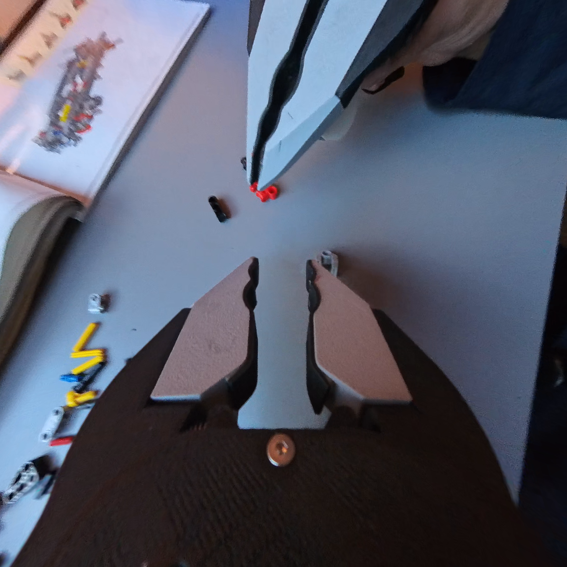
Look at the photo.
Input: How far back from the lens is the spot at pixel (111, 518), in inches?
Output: 1.6
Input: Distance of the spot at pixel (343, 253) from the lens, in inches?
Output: 7.3
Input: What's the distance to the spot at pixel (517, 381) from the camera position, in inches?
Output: 6.1
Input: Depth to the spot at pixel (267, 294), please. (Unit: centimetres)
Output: 18.3
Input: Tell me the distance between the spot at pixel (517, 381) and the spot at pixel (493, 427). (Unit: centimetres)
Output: 3.4
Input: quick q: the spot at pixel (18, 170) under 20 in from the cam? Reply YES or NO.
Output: YES
